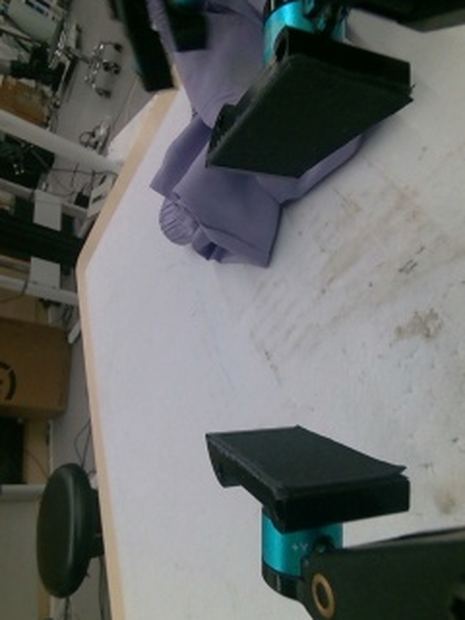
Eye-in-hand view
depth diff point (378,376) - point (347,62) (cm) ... 12.8
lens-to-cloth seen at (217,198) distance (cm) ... 28.0
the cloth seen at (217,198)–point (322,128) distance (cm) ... 19.4
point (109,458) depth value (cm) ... 41.5
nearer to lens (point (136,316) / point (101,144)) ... point (136,316)
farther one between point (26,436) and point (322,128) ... point (26,436)
